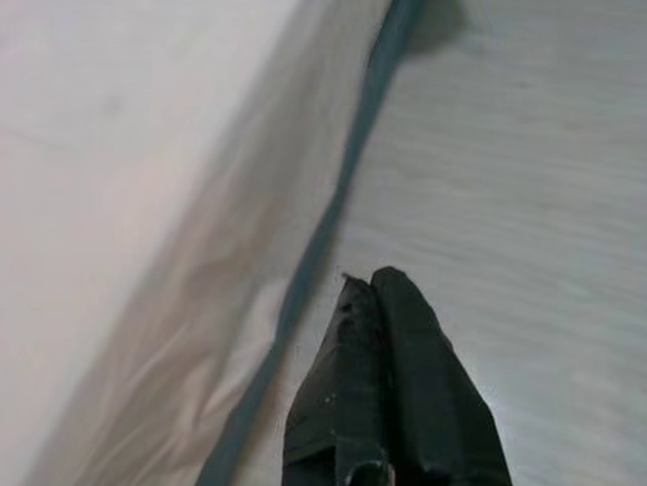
[request] In three-dimensional space, how far apart are pixel x=441, y=262 and pixel x=518, y=145?
[reply] 28.5 centimeters
[request] what's the real distance pixel x=257, y=140 to pixel x=307, y=208
[reply] 14.1 centimeters
[request] i need the depth for pixel x=134, y=320
[reply] 44.2 centimeters
[request] In this picture, how far from the camera is pixel x=307, y=208?
[reply] 65.7 centimeters
[request] Depth of pixel x=64, y=377 from the viewer?
[reply] 39.9 centimeters
[request] camera to pixel x=628, y=137 distance pls
[reply] 93.2 centimeters
[request] How much greater is the camera distance to pixel x=518, y=145 than to pixel x=257, y=140?
[reply] 40.8 centimeters
